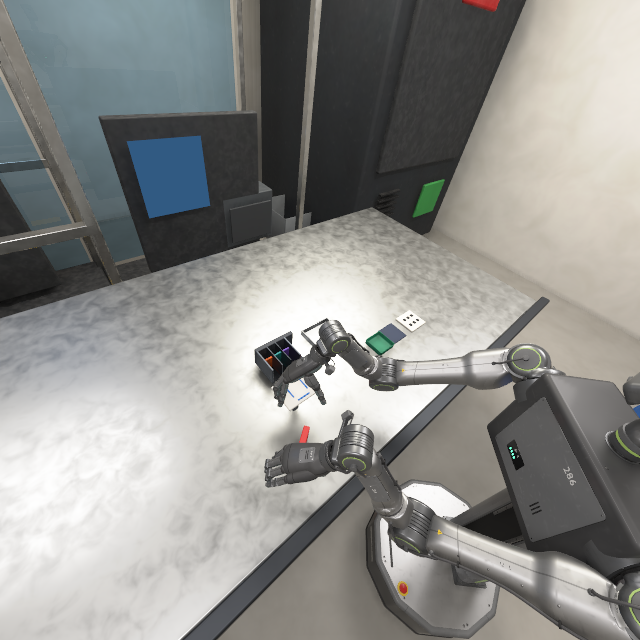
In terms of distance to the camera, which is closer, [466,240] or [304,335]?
[304,335]

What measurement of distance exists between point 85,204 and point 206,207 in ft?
2.695

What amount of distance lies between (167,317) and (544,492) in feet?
4.805

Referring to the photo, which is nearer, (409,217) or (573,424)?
(573,424)

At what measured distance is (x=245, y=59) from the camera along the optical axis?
339.1 cm

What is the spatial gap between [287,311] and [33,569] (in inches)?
45.58

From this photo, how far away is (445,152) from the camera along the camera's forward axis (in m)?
3.135

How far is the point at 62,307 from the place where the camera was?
1.365m

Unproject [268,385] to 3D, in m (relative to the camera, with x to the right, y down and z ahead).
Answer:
(-0.206, 0.262, 1.213)

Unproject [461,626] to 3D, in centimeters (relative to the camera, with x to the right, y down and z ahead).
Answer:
(56.9, 123.2, 121.8)

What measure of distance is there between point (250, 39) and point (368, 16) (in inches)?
76.71

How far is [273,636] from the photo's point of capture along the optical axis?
4.313 ft

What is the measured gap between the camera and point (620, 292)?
3.041m

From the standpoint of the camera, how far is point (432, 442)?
2.032 metres

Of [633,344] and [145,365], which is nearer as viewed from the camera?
[145,365]

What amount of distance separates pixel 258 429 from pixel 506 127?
3907 millimetres

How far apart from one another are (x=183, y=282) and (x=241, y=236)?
110.7 centimetres

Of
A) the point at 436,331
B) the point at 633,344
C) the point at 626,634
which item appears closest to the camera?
the point at 626,634

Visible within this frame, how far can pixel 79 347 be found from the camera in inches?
48.41

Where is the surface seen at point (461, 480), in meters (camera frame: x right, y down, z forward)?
(0.877, 0.995, 1.879)

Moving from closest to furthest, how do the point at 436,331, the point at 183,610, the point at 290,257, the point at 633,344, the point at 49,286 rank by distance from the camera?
the point at 183,610 → the point at 436,331 → the point at 290,257 → the point at 49,286 → the point at 633,344

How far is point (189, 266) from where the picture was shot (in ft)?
5.516

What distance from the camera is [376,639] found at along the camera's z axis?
1.347 m
